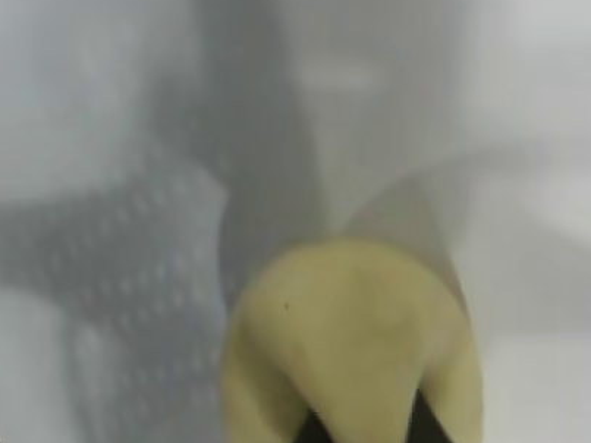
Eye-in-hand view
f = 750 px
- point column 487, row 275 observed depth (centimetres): 14.0
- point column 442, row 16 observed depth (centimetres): 13.2
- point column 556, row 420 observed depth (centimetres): 14.2
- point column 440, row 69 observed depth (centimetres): 13.5
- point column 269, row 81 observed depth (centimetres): 14.8
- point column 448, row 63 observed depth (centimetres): 13.4
